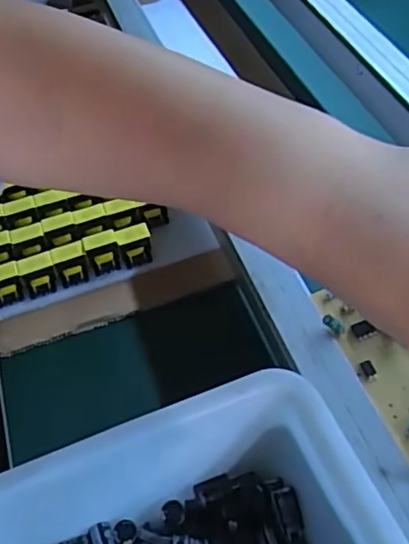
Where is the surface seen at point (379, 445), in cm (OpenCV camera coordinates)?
(6.9, 6.8, 25.6)

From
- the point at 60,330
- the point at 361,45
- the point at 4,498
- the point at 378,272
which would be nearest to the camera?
the point at 378,272

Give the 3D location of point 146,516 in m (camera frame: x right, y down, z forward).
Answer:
(-0.027, 0.108, 0.281)

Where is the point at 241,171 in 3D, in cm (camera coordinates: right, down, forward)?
(1.2, -3.4, 19.7)

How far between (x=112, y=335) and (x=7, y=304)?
0.065 metres

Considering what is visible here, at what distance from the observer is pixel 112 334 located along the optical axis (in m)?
0.352

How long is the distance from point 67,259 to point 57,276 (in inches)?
0.50

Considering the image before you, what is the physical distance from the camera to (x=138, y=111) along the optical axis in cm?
20.6

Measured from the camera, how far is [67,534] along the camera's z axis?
0.880 ft

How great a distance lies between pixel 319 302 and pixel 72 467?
133mm

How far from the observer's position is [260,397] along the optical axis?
261 mm

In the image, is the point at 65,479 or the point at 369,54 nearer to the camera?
the point at 65,479

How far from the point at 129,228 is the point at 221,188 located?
0.528 ft

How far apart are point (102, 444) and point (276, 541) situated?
9.0 cm

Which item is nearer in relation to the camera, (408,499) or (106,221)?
(408,499)

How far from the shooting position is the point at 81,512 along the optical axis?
0.263 meters

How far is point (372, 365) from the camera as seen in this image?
0.889ft

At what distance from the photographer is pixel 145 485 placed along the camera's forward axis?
270mm

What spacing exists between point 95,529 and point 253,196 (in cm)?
16.7

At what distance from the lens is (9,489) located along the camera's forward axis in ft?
0.778

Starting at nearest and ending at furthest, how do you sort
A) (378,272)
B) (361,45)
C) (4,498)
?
1. (378,272)
2. (4,498)
3. (361,45)

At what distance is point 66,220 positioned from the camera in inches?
14.20

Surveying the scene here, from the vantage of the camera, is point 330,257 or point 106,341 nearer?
point 330,257
